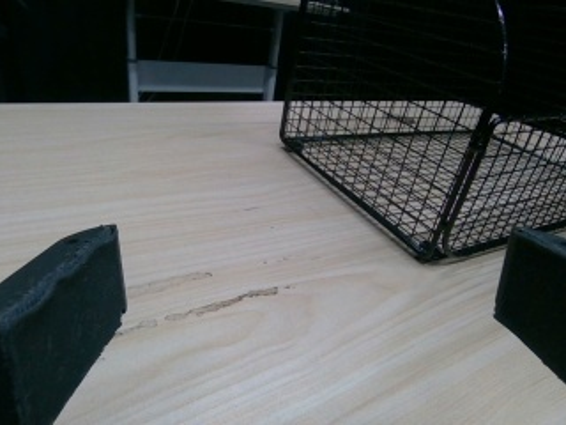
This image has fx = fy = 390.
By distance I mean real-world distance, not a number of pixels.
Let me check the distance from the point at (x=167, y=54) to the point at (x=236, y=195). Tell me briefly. ~217.8 centimeters
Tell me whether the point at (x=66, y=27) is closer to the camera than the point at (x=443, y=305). no
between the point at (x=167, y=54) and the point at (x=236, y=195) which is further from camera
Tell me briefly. The point at (x=167, y=54) is deeper.
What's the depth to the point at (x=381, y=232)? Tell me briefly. Maybe 28.4 centimeters.
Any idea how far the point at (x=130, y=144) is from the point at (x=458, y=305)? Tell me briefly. I get 30.8 centimeters.
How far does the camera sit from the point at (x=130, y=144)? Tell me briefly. The point at (x=130, y=144) sits about 36.2 centimeters away.
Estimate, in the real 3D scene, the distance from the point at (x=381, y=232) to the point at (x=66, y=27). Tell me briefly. That's roughly 206.2 centimeters.
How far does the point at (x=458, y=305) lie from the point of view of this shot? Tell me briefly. It's 22.4 centimeters away.
